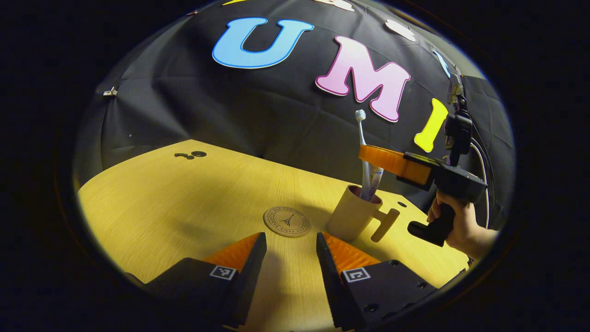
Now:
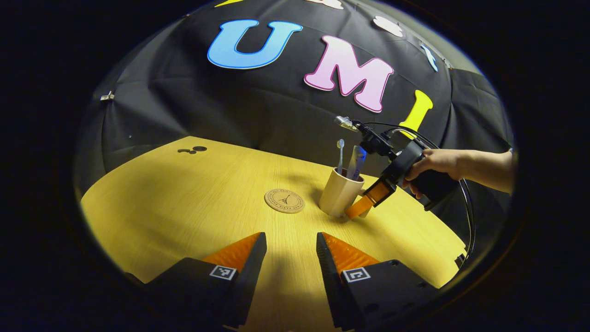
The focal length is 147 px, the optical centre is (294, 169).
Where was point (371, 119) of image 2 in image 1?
[387, 129]
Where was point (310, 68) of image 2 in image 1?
[323, 70]
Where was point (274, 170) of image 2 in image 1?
[277, 183]
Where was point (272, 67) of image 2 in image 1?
[280, 67]
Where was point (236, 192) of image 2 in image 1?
[230, 209]
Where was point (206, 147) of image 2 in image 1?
[205, 153]
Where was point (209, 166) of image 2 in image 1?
[208, 173]
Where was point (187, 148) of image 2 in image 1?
[185, 153]
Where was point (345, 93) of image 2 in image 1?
[360, 99]
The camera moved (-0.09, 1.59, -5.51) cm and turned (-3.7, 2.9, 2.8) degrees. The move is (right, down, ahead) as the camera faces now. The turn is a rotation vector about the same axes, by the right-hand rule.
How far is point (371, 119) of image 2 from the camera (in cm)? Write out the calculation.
In image 1: (387, 129)
Lens distortion: too large to triangulate
Depth ≈ 53.9 cm
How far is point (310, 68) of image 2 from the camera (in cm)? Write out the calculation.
In image 1: (323, 70)
Lens distortion: too large to triangulate
Depth ≈ 40.8 cm
